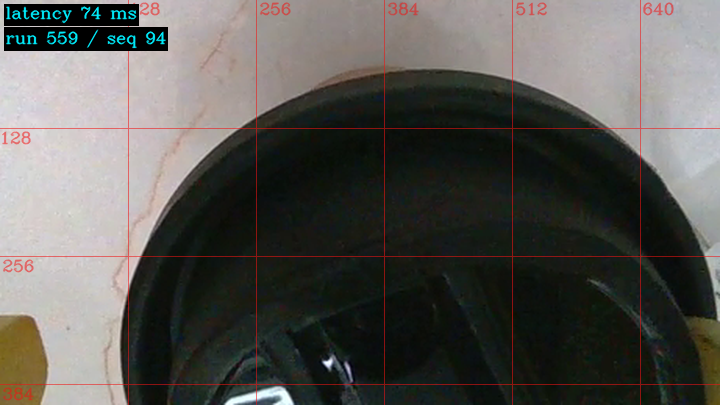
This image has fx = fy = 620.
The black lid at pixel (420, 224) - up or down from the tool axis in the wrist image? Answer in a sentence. Nudge it up.
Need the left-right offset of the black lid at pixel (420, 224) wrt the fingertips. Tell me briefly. 0.8 centimetres to the right.
